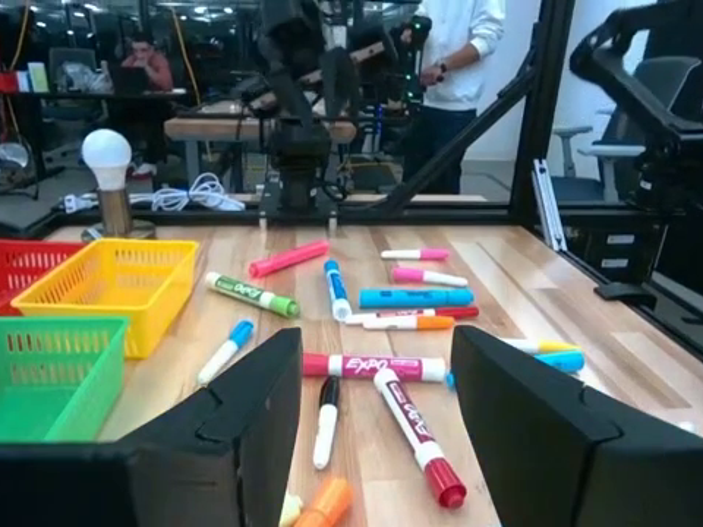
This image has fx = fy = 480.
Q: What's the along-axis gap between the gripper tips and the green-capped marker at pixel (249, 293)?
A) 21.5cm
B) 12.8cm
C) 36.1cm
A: C)
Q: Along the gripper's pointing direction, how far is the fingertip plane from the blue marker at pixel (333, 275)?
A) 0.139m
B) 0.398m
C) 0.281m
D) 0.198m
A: B)
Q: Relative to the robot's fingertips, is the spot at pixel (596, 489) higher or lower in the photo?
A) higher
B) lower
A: B)
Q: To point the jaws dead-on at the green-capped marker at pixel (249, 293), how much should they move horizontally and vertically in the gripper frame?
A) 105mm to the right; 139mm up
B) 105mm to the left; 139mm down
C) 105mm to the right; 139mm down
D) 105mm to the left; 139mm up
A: B)
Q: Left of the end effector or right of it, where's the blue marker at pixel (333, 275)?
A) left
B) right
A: A)
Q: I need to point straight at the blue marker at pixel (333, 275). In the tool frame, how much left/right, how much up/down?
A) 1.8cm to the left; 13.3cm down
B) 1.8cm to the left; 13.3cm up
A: A)
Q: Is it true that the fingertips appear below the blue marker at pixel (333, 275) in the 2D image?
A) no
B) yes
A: B)
